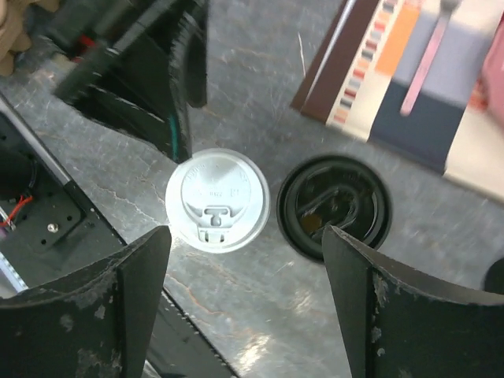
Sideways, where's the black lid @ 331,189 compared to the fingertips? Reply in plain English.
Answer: 6.4 centimeters to the right or so.
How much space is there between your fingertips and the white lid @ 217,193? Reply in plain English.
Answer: Around 11.4 centimeters to the white lid @ 217,193.
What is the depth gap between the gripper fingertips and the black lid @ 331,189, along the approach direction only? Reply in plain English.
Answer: The black lid @ 331,189: 7.0 centimeters.
